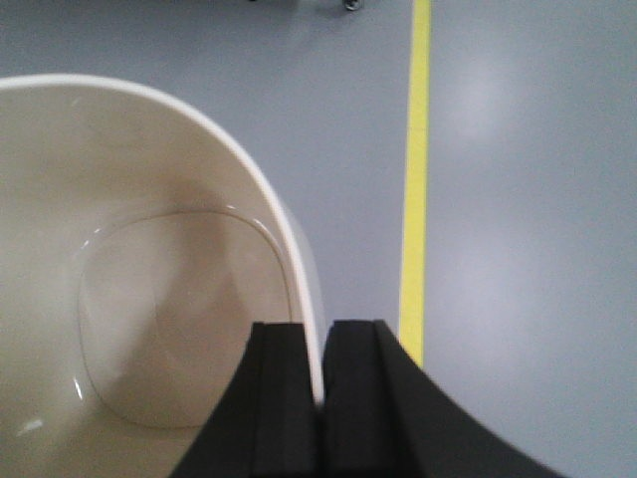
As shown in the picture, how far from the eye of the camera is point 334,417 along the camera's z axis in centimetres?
9.4

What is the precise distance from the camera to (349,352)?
10.7cm

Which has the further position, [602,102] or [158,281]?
[602,102]

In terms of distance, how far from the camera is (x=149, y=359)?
0.265m

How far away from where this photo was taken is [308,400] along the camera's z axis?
95mm

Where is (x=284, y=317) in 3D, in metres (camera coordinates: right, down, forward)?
(-0.016, 0.045, 0.232)

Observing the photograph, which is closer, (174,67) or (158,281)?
(158,281)

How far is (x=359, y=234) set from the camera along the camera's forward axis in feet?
4.219

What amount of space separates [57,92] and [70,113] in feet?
0.043

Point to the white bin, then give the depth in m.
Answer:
[129, 300], 0.266 m

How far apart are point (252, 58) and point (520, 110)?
0.840m

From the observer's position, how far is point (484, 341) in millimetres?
1168

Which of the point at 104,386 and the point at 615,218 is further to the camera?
the point at 615,218

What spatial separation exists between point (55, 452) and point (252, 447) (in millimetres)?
204

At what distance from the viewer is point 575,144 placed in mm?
1415

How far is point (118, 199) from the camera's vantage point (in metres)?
0.234

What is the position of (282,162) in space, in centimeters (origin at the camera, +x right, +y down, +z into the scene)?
(-10.1, -16.9, 138.8)

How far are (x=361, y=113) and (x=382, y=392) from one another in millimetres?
1436
